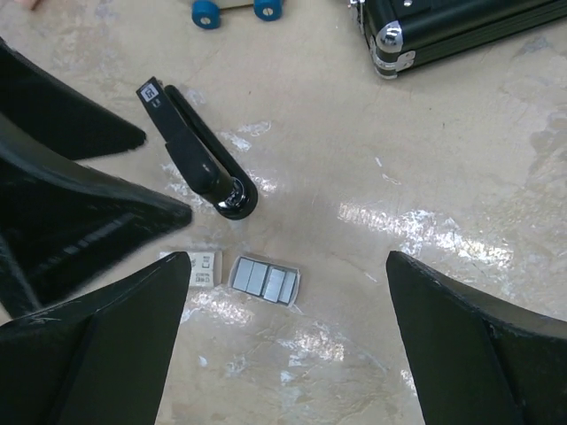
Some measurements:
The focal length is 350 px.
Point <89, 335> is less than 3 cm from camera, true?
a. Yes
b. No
b
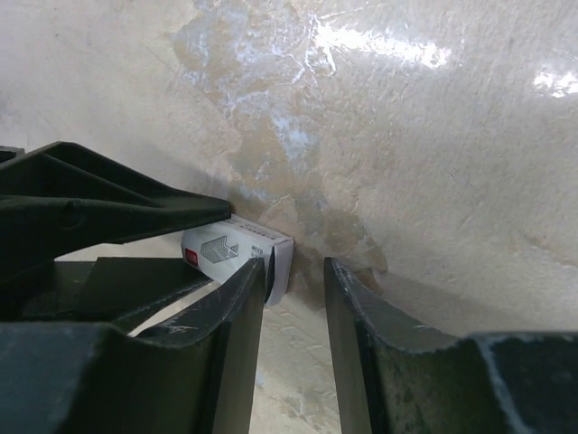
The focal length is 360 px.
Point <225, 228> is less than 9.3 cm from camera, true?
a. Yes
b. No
b
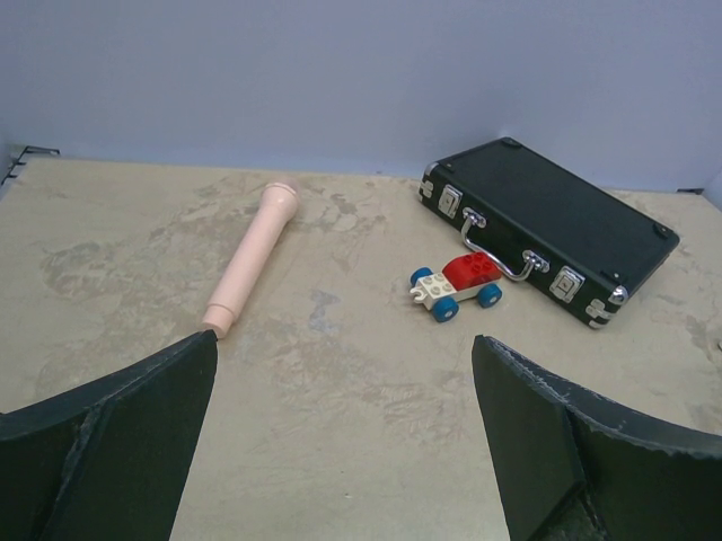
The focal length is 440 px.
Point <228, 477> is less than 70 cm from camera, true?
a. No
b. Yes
b
